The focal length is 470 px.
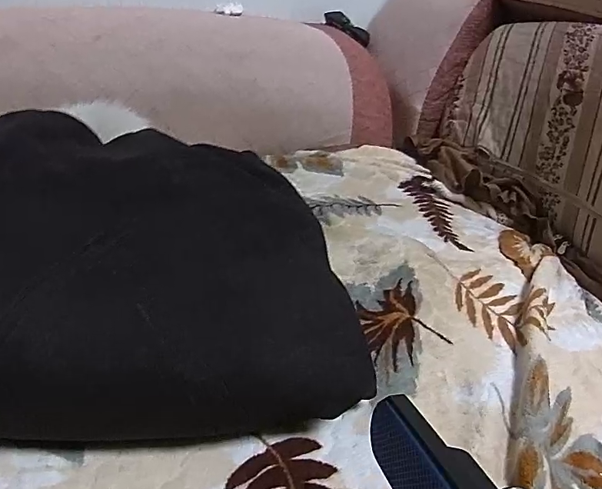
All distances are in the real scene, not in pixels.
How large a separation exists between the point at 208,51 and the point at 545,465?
65.1 cm

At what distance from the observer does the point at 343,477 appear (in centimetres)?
21.9

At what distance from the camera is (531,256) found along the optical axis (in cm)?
53.1

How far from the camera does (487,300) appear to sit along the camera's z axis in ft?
1.388

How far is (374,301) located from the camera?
37.1 cm

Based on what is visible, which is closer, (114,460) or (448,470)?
(448,470)

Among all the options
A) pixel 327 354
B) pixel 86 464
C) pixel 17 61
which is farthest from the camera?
pixel 17 61

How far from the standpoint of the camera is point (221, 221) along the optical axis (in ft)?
0.830

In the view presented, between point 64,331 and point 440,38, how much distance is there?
2.668 ft

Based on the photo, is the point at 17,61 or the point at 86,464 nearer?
the point at 86,464

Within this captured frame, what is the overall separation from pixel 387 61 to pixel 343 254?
1.887 feet

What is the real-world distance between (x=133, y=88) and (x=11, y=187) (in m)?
0.449

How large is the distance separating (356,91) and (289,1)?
31.7cm

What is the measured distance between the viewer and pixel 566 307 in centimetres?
43.6

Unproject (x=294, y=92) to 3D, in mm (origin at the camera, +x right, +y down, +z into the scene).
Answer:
(-3, -230, 700)

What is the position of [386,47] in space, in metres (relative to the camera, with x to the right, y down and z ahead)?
(0.187, -0.386, 0.882)

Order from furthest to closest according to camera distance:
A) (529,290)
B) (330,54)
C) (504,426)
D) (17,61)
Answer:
1. (330,54)
2. (17,61)
3. (529,290)
4. (504,426)

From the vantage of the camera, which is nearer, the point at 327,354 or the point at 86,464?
the point at 86,464

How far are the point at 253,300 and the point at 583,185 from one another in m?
0.517

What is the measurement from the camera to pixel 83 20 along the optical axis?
1.969 ft

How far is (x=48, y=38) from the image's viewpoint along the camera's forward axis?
0.563m

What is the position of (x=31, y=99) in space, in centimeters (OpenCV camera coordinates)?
(-35.4, -20.4, 54.6)

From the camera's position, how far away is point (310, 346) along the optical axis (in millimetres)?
231
